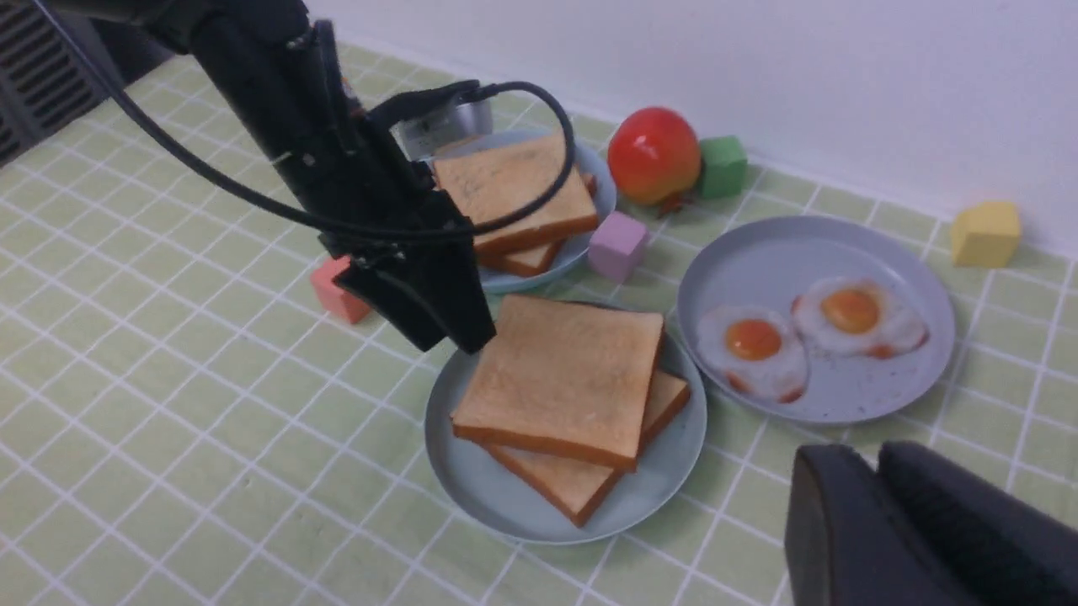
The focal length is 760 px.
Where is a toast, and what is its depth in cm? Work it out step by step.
Location: (556, 394)
Endpoints: (479, 361), (647, 393)
Size in pixels = √((647 - 479)² + (393 - 361)²) = 171 px
Physical size ≈ 11.3 cm
Depth = focal length × physical size / size in pixels = 760 × 11.3 / 171 = 50.2 cm
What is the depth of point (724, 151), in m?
0.638
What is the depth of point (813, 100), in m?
0.612
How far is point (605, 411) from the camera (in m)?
0.475
